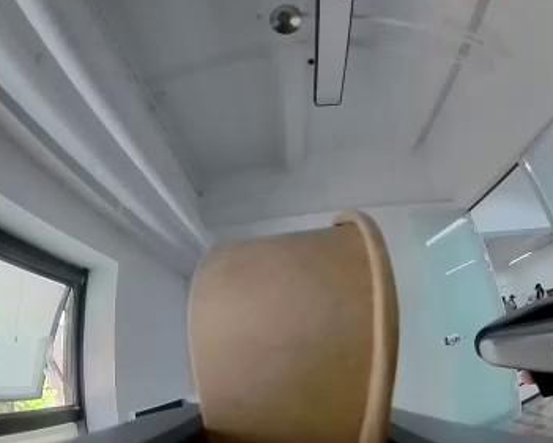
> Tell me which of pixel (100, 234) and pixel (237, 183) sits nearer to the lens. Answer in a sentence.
Between pixel (100, 234) and pixel (237, 183), the one closer to the camera is pixel (100, 234).
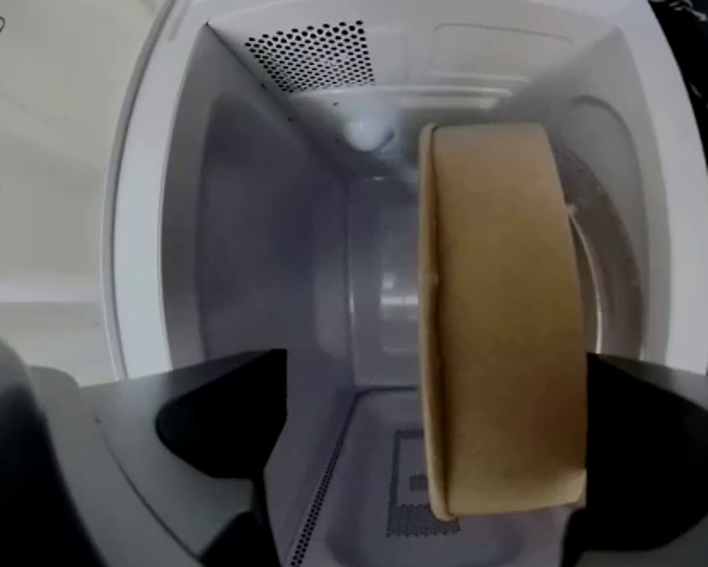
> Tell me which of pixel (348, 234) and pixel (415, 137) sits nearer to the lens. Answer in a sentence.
Between pixel (348, 234) and pixel (415, 137), the one closer to the camera is pixel (415, 137).
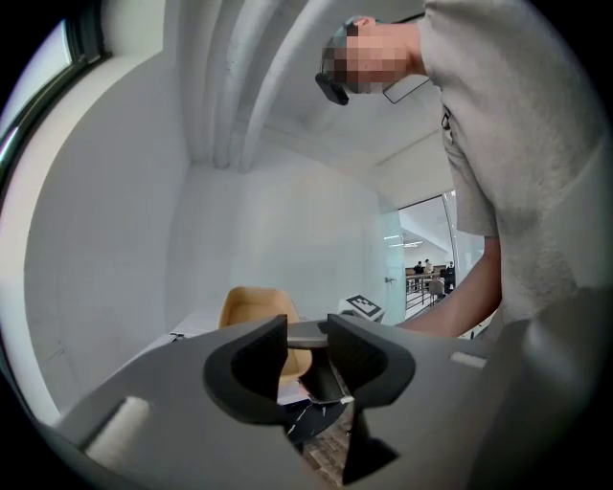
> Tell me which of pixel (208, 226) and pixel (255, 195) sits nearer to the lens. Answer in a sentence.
Between pixel (208, 226) and pixel (255, 195), the one closer to the camera is pixel (208, 226).
